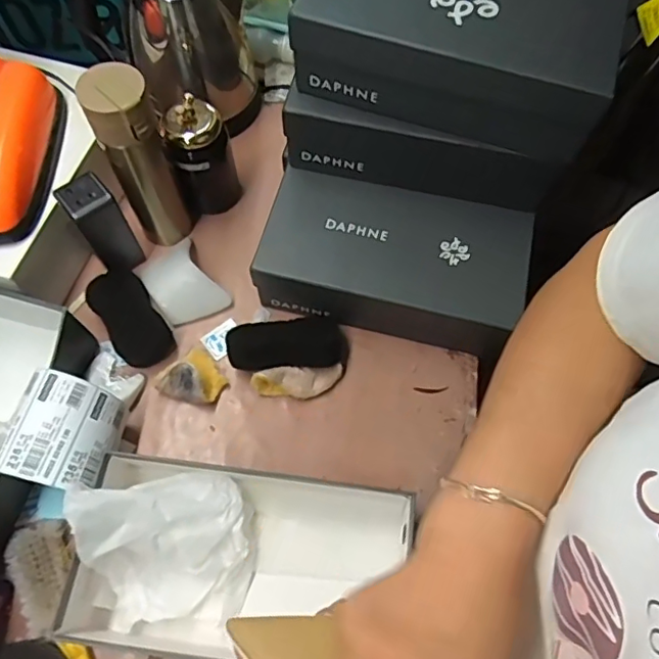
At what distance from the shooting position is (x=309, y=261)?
61.7cm

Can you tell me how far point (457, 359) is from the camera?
0.68m

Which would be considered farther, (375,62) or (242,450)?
(242,450)

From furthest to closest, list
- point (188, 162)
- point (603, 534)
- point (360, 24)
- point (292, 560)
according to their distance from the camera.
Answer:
point (188, 162)
point (292, 560)
point (360, 24)
point (603, 534)

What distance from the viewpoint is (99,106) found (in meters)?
0.52

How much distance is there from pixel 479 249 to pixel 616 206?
1.125ft

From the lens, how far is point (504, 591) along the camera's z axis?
0.900 feet

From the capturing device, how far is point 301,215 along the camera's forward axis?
0.64 meters

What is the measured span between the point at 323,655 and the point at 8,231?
1.671 ft

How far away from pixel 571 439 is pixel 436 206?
1.308ft

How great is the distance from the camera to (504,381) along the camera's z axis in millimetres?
334

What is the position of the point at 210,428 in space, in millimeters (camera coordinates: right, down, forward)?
(-132, 110, 649)

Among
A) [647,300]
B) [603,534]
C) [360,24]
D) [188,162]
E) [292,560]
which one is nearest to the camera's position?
[603,534]

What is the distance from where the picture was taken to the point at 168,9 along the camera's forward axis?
25.62 inches

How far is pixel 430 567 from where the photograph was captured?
11.26 inches

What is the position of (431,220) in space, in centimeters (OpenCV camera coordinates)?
(11.8, -12.7, 64.8)

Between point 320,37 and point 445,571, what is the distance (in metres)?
0.46

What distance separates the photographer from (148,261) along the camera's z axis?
723mm

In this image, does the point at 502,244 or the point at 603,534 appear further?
the point at 502,244

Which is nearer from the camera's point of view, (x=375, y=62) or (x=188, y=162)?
(x=375, y=62)

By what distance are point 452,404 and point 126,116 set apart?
45.5 centimetres

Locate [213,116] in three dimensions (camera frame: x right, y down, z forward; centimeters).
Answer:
(-13.3, -24.6, 65.2)

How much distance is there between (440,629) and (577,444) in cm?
12.3
